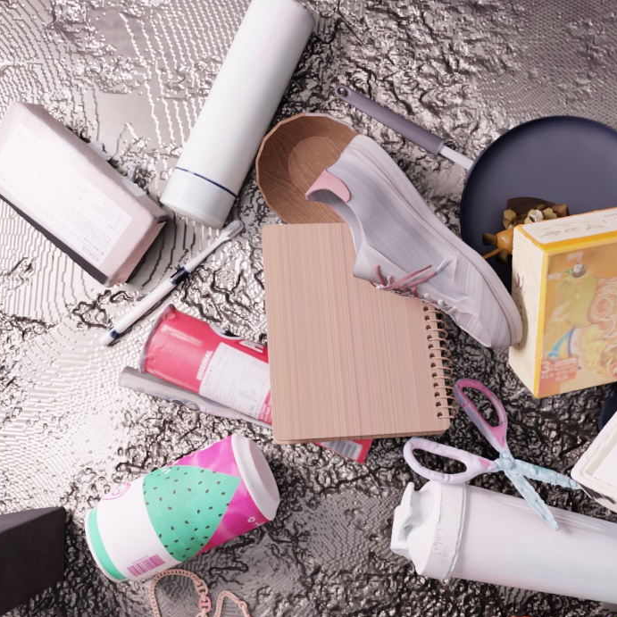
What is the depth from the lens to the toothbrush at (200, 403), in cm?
80.9
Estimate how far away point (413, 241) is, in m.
0.684
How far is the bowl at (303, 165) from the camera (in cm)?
79.8
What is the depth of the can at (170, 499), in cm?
77.1
